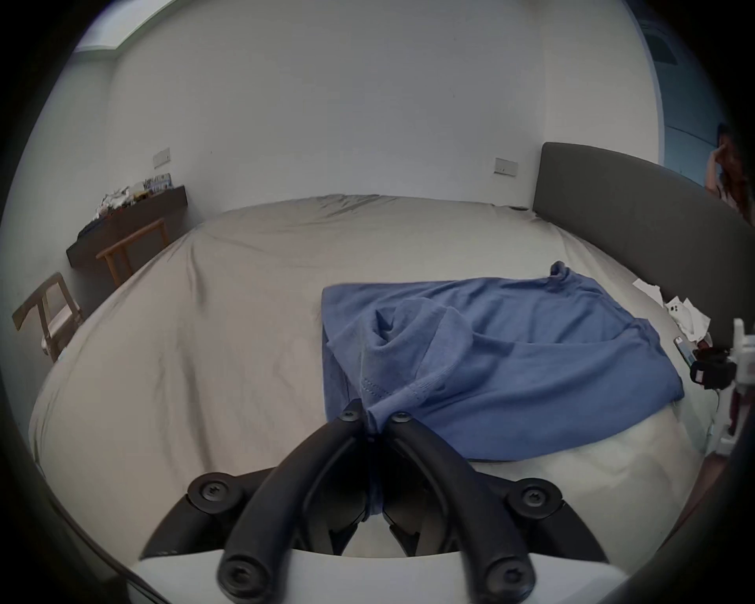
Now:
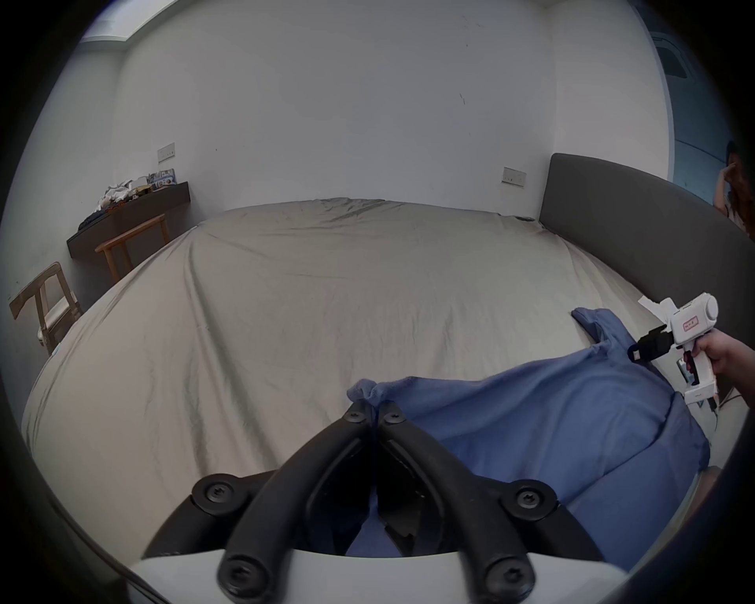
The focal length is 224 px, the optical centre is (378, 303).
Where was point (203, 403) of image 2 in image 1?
[211, 384]
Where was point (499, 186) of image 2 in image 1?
[492, 176]
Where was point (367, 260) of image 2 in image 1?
[363, 250]
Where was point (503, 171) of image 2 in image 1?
[495, 162]
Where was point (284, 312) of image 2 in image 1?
[286, 299]
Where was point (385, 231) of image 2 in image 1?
[380, 224]
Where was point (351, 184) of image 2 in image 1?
[346, 181]
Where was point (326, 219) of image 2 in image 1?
[322, 215]
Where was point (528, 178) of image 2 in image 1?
[520, 168]
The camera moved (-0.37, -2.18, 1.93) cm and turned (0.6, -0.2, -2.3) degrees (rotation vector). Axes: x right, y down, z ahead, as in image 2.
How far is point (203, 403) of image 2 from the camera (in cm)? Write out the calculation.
In image 1: (211, 384)
Lens distortion: too large to triangulate
Depth: about 18.1 cm
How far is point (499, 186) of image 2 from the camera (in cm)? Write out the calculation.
In image 1: (492, 176)
Lens distortion: too large to triangulate
Depth: about 108.6 cm
